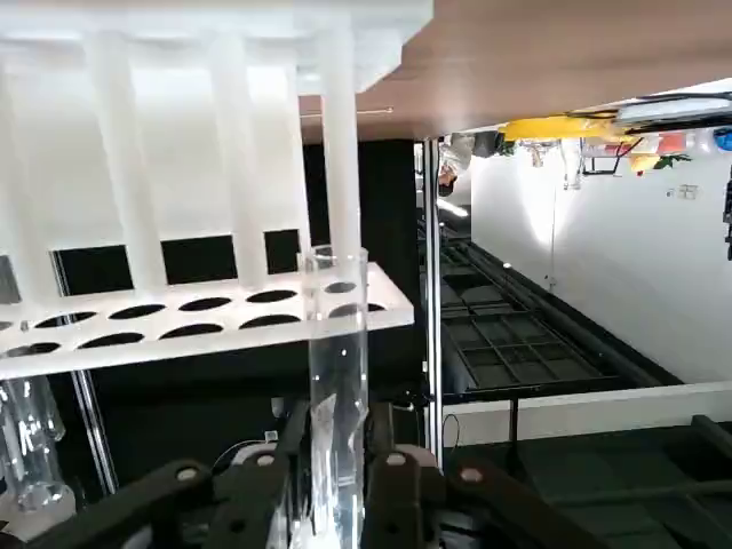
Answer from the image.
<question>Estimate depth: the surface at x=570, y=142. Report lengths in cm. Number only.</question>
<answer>97.0</answer>
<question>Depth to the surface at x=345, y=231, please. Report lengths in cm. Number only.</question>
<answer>13.0</answer>
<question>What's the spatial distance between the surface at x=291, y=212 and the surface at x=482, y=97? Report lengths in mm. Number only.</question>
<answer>257</answer>
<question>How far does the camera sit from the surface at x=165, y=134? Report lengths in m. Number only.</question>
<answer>0.158</answer>
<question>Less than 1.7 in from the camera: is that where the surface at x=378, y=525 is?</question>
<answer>no</answer>
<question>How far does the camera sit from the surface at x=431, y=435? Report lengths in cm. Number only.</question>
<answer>152.0</answer>
